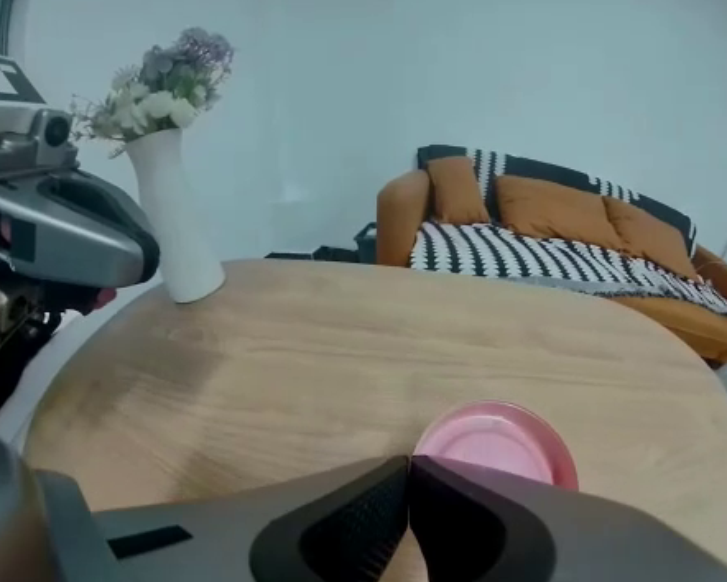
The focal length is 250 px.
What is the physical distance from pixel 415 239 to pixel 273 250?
1.137 meters

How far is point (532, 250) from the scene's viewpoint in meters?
0.665

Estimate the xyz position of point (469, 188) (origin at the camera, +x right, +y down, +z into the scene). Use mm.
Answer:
(382, -400, 864)

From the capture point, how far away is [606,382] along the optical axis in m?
0.171

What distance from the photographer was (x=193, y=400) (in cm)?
20.7

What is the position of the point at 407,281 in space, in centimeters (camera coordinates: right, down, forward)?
(6.3, -1.4, 36.0)

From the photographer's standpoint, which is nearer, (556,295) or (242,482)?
(242,482)

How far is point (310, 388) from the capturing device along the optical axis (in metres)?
0.210

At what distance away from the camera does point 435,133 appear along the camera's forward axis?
1.042 metres

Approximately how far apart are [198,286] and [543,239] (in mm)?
946

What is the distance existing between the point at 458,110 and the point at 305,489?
4.321 feet

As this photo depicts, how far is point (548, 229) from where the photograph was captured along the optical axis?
717mm

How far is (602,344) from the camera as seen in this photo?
0.218 m

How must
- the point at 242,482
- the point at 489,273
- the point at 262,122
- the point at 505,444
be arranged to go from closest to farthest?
the point at 505,444 < the point at 242,482 < the point at 489,273 < the point at 262,122

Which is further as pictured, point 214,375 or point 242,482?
point 214,375

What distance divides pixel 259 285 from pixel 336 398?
251 millimetres

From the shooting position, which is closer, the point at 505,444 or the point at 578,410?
the point at 505,444

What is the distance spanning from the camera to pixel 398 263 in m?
0.702

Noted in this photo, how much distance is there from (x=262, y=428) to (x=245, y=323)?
0.155m

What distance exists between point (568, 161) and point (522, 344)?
120.4 cm

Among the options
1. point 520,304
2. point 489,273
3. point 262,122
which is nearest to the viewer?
point 520,304

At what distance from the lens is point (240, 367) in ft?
0.783

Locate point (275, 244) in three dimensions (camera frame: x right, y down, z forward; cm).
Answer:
(-55.1, -29.8, 157.7)
